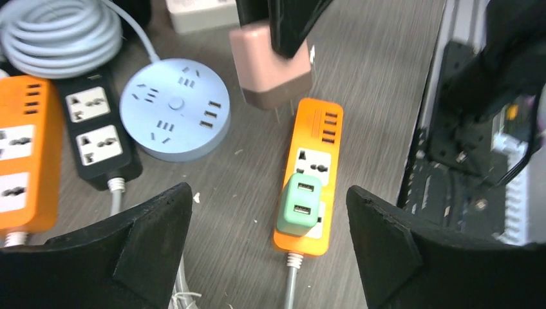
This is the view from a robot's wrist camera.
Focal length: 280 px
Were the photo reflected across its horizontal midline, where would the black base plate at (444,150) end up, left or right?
right
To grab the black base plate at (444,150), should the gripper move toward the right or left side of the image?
right
